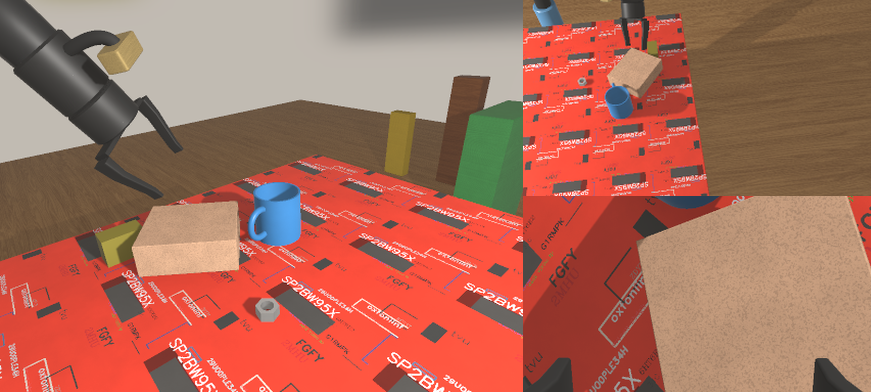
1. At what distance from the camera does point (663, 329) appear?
approximately 26.6 cm
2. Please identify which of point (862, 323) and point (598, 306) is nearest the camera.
point (862, 323)
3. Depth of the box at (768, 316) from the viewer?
approximately 24.1 cm
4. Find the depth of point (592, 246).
approximately 35.9 cm
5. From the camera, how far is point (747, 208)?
approximately 25.3 cm
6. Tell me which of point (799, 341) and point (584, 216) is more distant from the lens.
point (584, 216)
